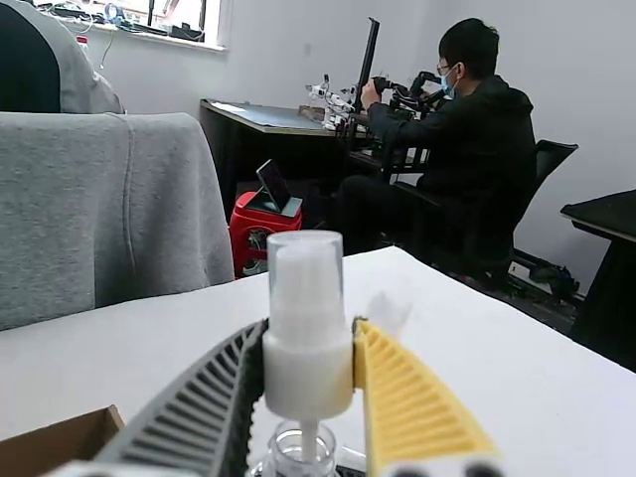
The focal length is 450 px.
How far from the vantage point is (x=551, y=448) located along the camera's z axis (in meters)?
0.455

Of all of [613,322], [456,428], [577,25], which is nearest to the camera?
[456,428]

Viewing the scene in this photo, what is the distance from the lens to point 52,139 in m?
0.460

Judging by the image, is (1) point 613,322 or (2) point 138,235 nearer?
(2) point 138,235

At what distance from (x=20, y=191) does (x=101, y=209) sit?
8.5cm

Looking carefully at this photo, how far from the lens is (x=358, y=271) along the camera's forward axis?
756mm

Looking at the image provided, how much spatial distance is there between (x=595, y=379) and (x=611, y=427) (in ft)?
0.284

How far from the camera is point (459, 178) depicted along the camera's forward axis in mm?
1615

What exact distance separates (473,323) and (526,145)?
1136mm

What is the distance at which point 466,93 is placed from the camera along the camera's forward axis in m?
1.664

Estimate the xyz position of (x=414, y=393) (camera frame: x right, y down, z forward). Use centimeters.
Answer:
(2.0, 3.2, 9.5)

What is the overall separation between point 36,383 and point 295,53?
105.12 inches

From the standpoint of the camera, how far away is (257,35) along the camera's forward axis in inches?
102.66

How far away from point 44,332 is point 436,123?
139.9 cm

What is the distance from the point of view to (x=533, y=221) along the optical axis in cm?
267.9

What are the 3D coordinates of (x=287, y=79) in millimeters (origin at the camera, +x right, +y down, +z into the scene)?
(-207, -999, 2799)

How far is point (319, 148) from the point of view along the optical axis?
2.614 metres

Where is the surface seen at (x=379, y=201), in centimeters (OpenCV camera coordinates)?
(22.6, -14.8, 173.9)

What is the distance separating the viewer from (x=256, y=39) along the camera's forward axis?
2.612m

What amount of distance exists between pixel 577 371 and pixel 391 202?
1.178 meters

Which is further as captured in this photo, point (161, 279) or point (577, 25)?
point (577, 25)

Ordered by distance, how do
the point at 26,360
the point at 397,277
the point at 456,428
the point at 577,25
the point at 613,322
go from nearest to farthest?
the point at 456,428, the point at 26,360, the point at 397,277, the point at 613,322, the point at 577,25

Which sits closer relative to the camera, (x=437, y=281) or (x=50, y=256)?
(x=50, y=256)
